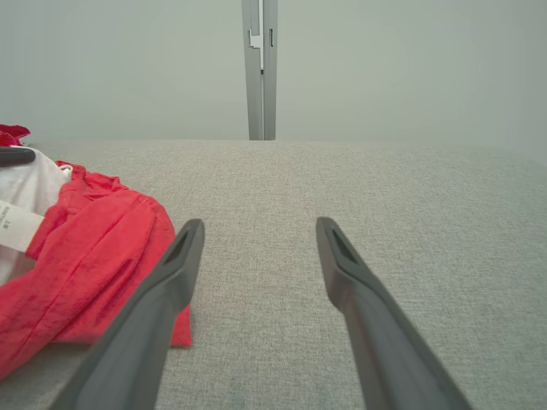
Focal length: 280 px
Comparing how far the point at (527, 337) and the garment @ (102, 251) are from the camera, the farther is the point at (527, 337).
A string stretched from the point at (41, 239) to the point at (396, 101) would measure 28 inches.
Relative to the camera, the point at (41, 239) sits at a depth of 6 inches.
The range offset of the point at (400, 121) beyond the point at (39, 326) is 22 inches.
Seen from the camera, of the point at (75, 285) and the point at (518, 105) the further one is the point at (518, 105).
